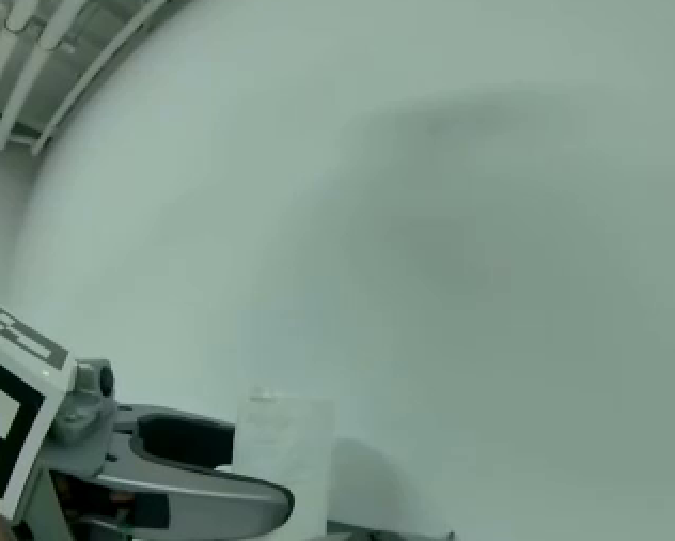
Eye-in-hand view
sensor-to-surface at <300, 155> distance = 14.5 inches
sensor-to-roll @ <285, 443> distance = 6.3 inches
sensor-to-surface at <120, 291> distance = 19.5 inches
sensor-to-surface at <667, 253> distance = 6.6 inches
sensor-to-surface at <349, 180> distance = 12.6 inches
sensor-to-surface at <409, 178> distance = 11.3 inches
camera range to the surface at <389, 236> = 10.9 inches
